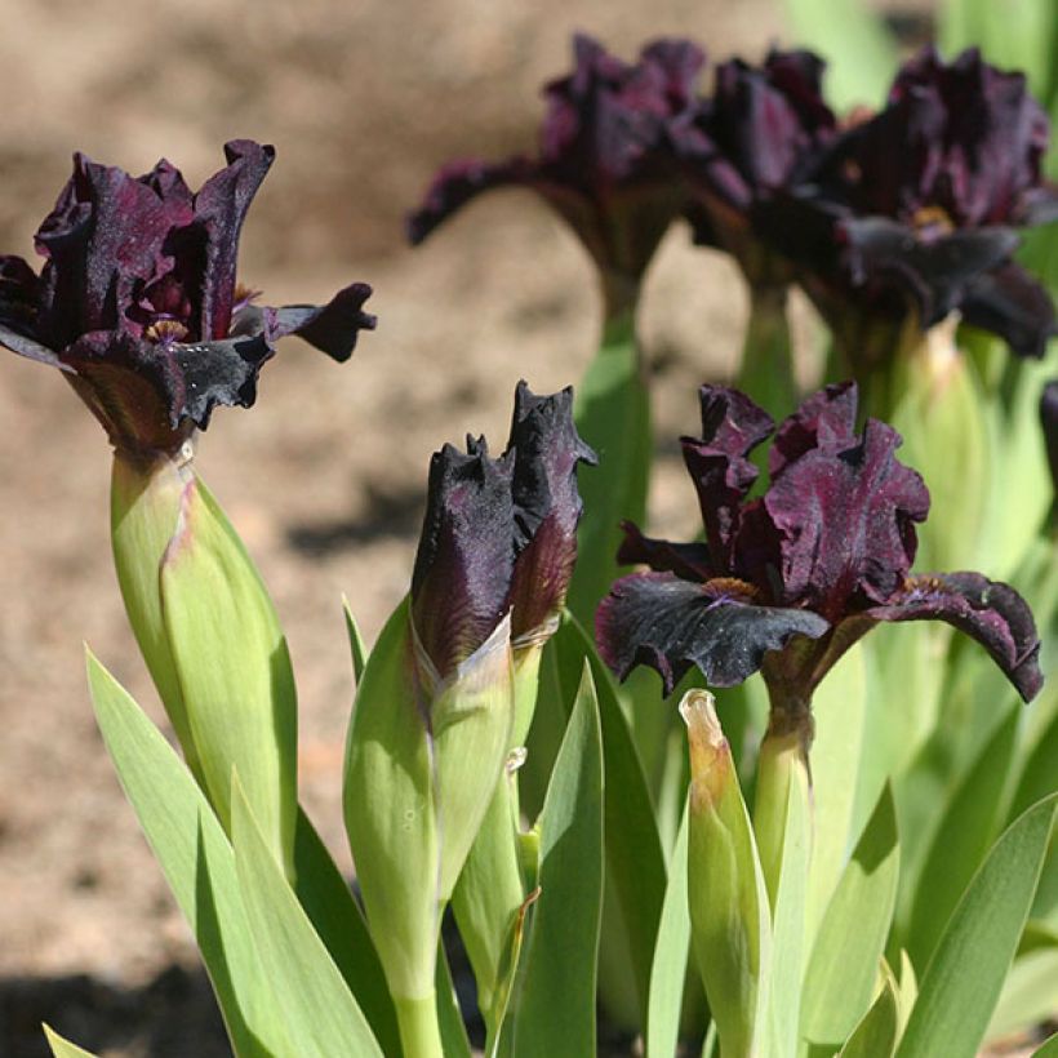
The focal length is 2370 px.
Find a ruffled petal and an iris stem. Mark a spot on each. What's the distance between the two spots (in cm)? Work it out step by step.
Ruffled petal: at (543, 503), depth ~ 30.6 cm
Iris stem: at (779, 787), depth ~ 32.6 cm
Gap across the image ~ 5.1 cm
Depth gap = 32.6 - 30.6 = 2.0 cm
Total distance = sqrt(gap across the image**2 + depth gap**2) = sqrt(5.1**2 + 2.0**2) = 5.5 cm
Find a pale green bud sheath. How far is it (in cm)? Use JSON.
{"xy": [208, 640], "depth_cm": 32.8}
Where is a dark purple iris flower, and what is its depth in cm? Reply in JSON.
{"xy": [798, 558], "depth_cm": 30.7}
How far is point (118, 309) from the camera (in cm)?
31.4
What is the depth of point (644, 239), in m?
0.45
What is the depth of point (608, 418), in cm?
42.9
